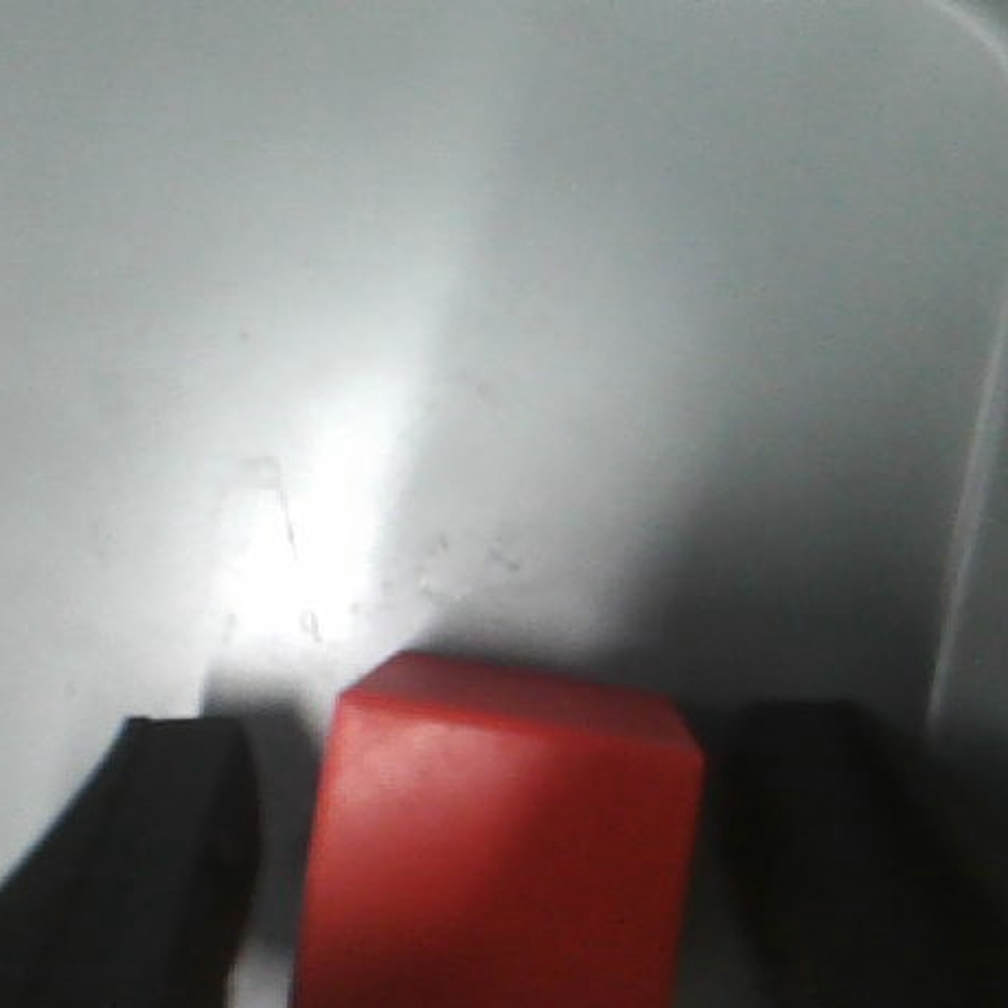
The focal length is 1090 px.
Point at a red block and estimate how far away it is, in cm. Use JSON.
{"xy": [500, 849], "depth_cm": 10.3}
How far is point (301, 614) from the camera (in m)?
0.150
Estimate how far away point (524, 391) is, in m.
0.149
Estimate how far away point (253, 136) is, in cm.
15.3
